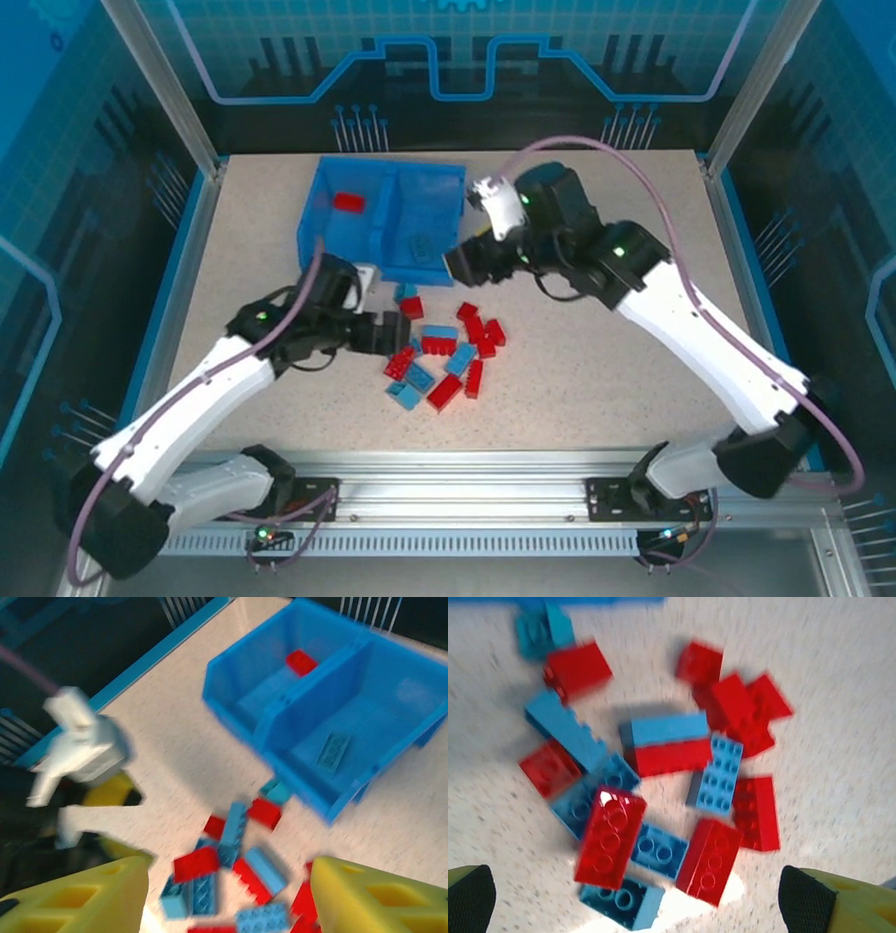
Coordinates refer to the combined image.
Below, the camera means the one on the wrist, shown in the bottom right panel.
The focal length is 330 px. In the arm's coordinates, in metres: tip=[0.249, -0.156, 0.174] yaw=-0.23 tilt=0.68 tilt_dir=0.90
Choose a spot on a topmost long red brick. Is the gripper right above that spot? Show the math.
Topmost long red brick: pixel (610, 837)
Spot straight below the gripper: (567, 836)
Offset right in the picture: about 0.022 m
Offset up in the picture: about 0.003 m
Picture right, in the arm's axes = (cos(yaw), sin(yaw)) = (cos(-0.23), sin(-0.23)) = (0.974, -0.228)
Picture up, in the arm's axes = (-sin(yaw), cos(yaw)) = (0.228, 0.974)
Move = offset right * picture right + offset up * picture up = 0.022 * (0.974, -0.228) + 0.003 * (0.228, 0.974) = (0.022, -0.002) m
Goal = tip + move = (0.249, -0.156) + (0.022, -0.002) = (0.271, -0.158) m
Distance to move = sqrt(0.022^2 + (-0.002)^2) = 0.022 m
Lined up (within 0.02 m)? 0.022 >= 0.02, so no
